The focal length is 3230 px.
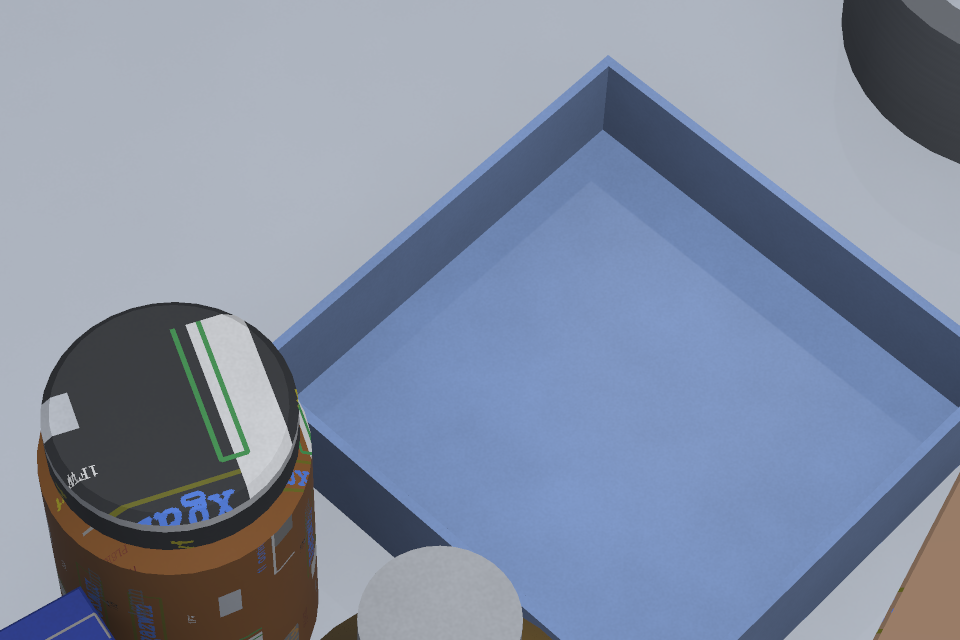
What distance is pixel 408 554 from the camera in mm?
591

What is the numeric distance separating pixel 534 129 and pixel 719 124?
0.06 m

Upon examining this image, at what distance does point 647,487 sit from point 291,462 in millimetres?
129

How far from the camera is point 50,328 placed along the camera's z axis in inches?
32.28

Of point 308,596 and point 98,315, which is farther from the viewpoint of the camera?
point 98,315

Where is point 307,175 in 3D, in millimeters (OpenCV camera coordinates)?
(-45, -38, 846)

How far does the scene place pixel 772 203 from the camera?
0.81 m

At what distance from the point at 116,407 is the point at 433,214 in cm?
13.5

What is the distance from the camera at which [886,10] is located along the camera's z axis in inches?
32.69

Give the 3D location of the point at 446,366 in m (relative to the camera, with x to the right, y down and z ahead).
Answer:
(-0.008, 0.012, 0.813)

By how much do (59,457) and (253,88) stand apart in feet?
0.65

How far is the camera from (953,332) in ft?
2.59

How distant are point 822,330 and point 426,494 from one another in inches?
4.38

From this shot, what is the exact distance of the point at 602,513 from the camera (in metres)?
0.79

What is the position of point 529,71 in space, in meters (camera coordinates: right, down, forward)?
(0.013, -0.067, 0.865)

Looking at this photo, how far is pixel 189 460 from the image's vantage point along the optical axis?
0.69 meters

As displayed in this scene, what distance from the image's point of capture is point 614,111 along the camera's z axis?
841mm

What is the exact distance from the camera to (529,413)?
0.81 metres

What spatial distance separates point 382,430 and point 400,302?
0.04 meters
